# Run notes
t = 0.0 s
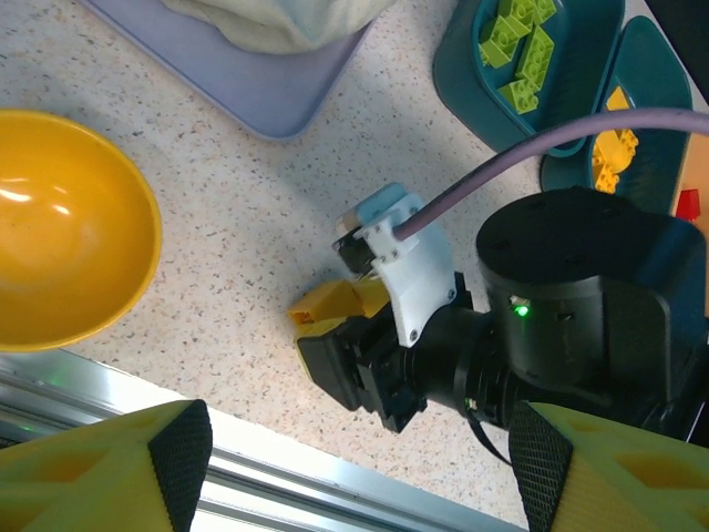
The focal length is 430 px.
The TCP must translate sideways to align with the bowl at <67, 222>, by 17 centimetres left.
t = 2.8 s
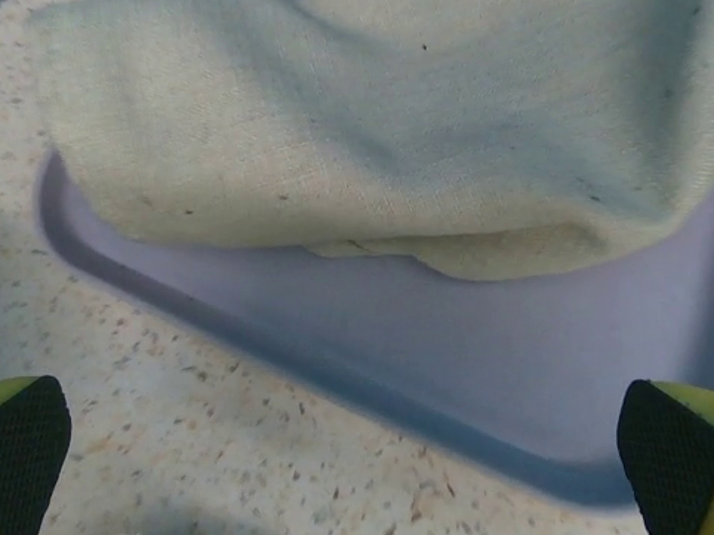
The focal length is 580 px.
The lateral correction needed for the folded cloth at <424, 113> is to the right.
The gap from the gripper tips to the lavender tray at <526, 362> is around 9 centimetres.
